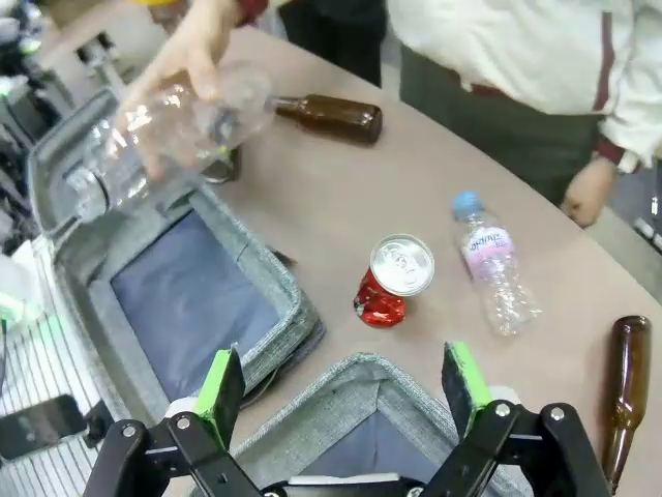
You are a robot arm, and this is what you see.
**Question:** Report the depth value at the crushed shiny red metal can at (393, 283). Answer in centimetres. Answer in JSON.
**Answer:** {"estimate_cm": 28.9}

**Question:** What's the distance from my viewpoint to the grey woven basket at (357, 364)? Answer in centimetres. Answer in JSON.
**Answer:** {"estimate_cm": 30.0}

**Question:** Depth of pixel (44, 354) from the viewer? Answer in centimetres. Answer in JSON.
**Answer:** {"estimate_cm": 56.7}

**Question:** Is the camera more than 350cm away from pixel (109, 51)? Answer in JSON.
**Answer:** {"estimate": false}

